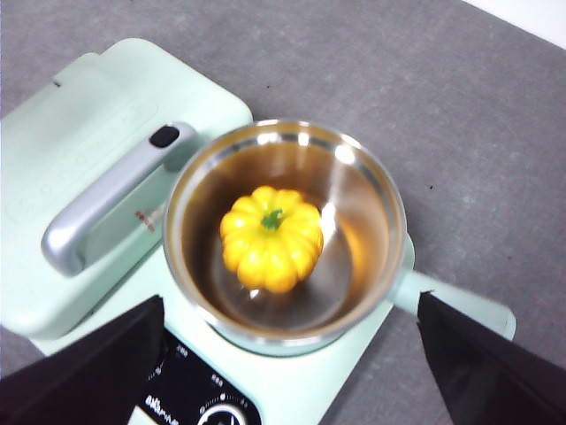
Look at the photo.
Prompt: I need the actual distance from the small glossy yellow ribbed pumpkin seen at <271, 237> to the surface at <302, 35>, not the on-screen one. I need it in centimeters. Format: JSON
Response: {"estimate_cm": 33.9}

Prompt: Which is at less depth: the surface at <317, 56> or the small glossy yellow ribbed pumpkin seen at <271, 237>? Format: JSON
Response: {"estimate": "small glossy yellow ribbed pumpkin seen at <271, 237>"}

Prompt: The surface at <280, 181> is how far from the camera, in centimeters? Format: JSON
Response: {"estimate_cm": 32.0}

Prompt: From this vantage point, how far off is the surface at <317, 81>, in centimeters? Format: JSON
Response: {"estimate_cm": 48.8}

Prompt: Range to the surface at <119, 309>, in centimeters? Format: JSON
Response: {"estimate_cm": 31.1}

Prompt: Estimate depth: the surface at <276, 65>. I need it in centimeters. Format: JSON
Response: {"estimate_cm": 49.6}

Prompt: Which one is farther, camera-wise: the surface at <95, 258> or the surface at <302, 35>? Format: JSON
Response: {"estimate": "surface at <302, 35>"}

